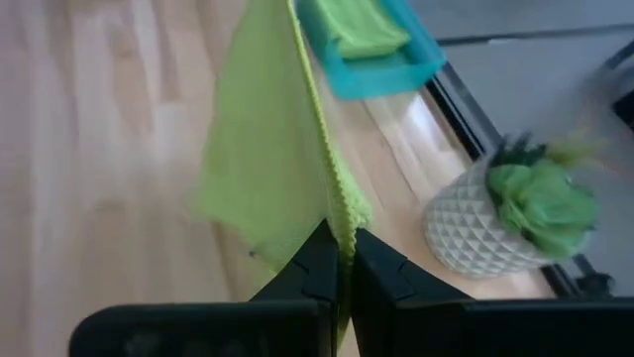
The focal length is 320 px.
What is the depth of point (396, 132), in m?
0.51
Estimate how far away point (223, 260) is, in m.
0.36
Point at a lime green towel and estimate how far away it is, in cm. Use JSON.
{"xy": [369, 36], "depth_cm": 55.5}
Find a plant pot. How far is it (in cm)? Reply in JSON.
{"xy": [480, 251], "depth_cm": 34.9}
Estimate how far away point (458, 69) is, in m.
1.99
